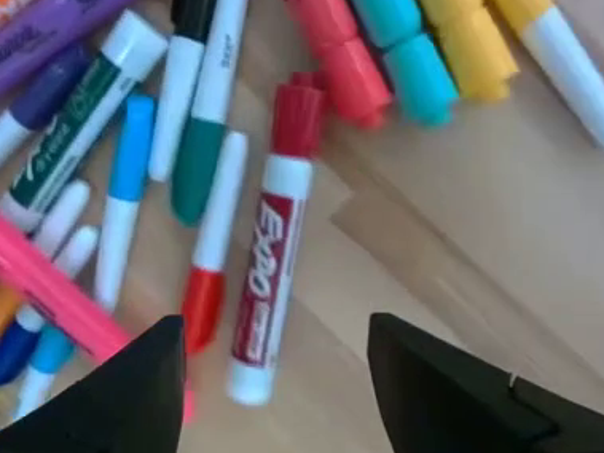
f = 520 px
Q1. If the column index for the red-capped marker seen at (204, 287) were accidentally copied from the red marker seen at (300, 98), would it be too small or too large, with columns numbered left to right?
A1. Too large.

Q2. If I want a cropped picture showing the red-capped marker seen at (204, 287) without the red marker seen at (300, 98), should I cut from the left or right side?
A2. Right.

